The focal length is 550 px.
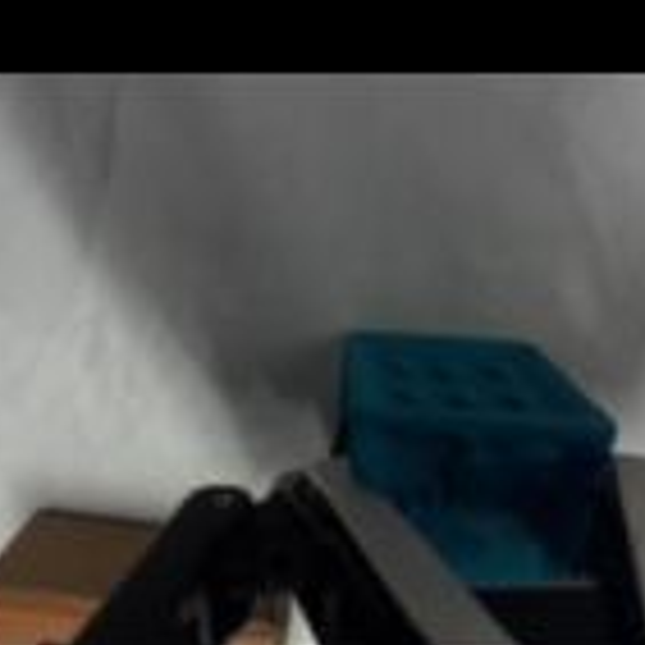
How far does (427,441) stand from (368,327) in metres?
0.053

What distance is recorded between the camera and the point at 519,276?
5.88 inches

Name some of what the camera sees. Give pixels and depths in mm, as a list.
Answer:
- teal-blue cube (468, 450): 107 mm
- wooden block (66, 583): 148 mm

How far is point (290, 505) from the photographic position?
0.110 metres

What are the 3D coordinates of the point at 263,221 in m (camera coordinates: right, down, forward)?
(-0.016, -0.026, 0.148)

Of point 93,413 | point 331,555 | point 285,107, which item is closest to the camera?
point 331,555

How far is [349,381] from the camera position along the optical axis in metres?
0.122

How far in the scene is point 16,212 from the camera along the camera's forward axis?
15.1 cm

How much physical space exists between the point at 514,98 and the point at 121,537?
0.165 meters

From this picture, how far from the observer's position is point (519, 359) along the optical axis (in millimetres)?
140

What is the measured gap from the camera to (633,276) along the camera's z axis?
0.485 ft

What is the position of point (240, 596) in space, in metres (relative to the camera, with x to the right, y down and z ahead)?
(-0.016, 0.052, 0.102)

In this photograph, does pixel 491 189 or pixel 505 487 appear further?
pixel 491 189

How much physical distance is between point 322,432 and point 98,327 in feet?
0.233

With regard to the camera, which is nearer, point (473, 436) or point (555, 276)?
point (473, 436)

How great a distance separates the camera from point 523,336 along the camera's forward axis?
153 mm

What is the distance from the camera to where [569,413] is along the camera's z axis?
0.110 meters

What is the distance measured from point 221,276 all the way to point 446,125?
69 mm
